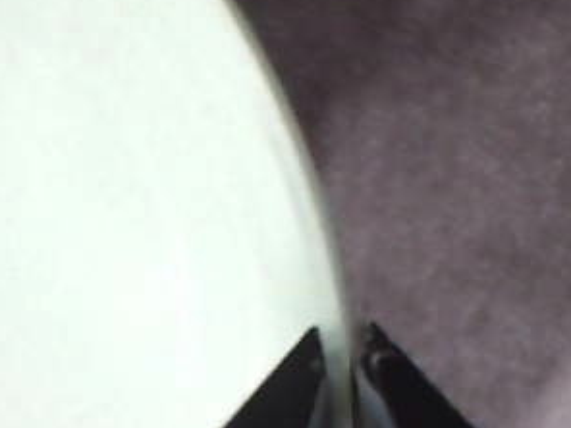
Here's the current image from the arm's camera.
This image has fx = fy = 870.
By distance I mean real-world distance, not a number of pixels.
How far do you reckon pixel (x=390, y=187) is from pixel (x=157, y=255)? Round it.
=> ~0.05 meters
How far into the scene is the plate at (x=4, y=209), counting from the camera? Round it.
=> It's roughly 0.17 meters from the lens.
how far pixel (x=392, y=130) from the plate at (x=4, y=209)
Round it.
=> approx 0.08 meters
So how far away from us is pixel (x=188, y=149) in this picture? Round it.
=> Somewhere near 0.15 meters.
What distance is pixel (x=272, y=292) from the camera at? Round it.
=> Its depth is about 0.15 meters.
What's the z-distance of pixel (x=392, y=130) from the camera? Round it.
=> Close to 0.18 meters.
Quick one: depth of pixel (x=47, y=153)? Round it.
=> The depth is 0.16 meters.
